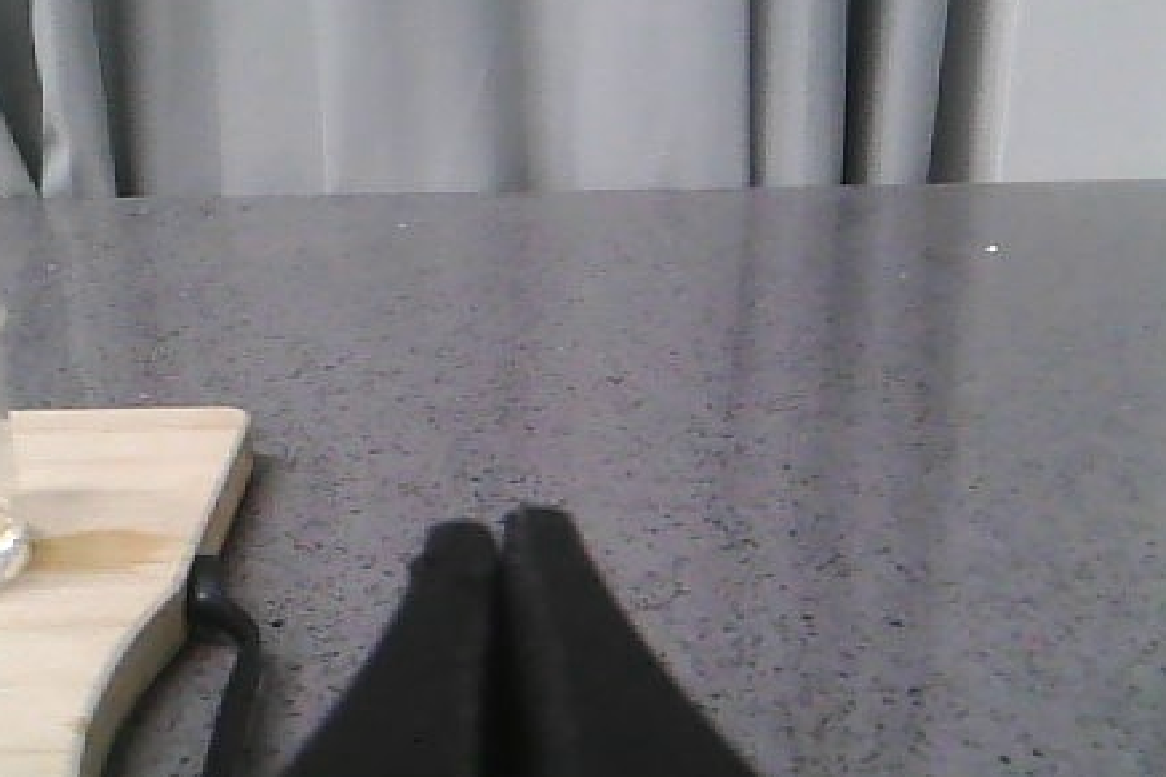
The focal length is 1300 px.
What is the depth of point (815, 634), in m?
0.311
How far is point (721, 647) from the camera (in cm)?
30.7
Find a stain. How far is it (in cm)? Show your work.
Pixel: (105, 548)
Opposite edges: (32, 553), (179, 546)
Size in pixels = sqrt((179 - 32)**2 + (553 - 546)**2) = 147 px
Physical size ~ 3.5 cm
Depth = focal length * physical size / size in pixels = 1300 * 3.5 / 147 = 31.0 cm
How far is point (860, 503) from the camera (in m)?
0.373
